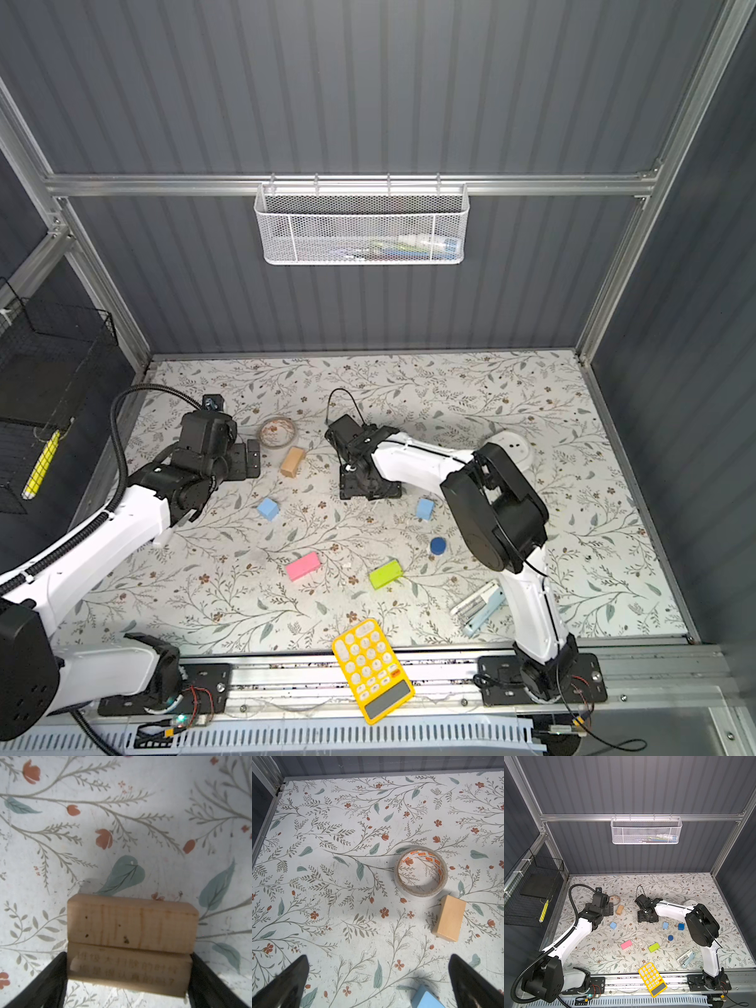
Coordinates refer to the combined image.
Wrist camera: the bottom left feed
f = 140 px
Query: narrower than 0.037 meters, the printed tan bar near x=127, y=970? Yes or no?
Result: yes
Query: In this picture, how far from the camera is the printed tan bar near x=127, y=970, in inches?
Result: 3.3 inches.
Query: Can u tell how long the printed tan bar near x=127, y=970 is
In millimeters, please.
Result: Roughly 73 millimeters.
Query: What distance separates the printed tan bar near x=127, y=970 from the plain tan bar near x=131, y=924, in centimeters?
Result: About 2.7 centimeters, straight-line.
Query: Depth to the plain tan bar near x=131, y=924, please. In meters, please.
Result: 0.081 meters.
